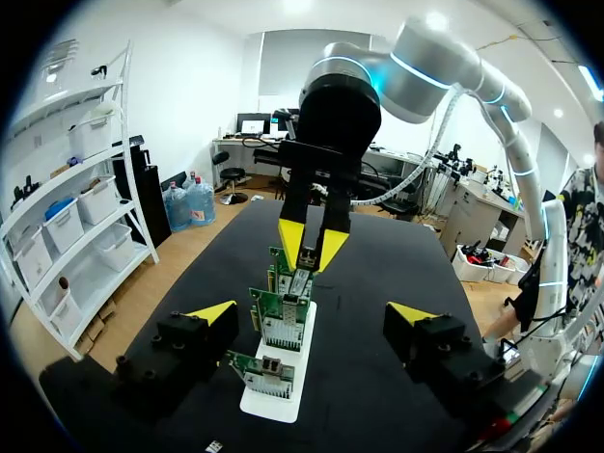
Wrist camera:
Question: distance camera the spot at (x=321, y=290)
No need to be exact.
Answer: 40 cm

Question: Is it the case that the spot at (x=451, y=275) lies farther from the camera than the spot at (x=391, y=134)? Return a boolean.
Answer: false

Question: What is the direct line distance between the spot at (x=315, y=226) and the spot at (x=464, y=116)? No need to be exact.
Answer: 309 cm

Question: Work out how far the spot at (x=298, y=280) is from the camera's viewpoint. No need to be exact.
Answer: 18 cm

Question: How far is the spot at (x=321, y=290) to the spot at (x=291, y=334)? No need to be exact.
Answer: 18 cm

